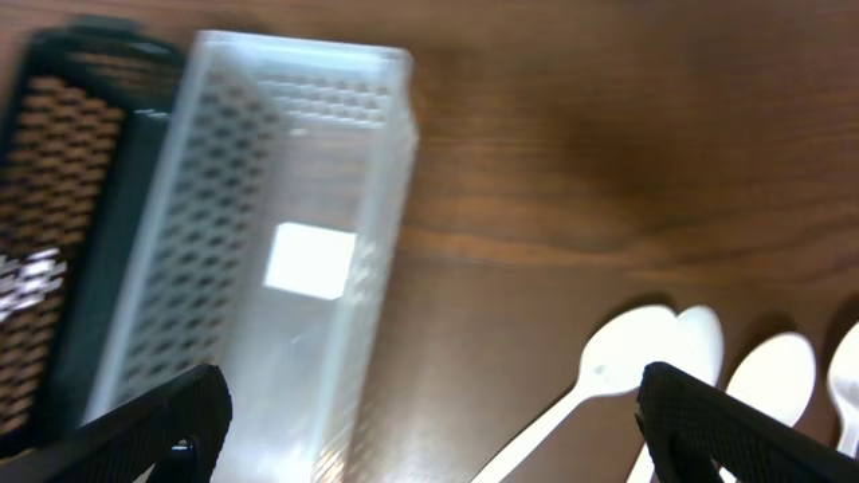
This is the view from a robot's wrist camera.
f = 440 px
Query: Panning which way, left or right, would carry the black basket at [90, 101] out of view before it ever reaches the centre? Return JSON.
Result: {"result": "right"}
Query: Rotate the picture 90 degrees clockwise: which edge, top or bottom, is the black basket at [90, 101] now closer to? Return JSON.
Result: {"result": "top"}
Query: To reach the white basket at [251, 297] from the image centre, should the gripper move towards or away from the image's left edge? Return JSON.
Result: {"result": "towards"}
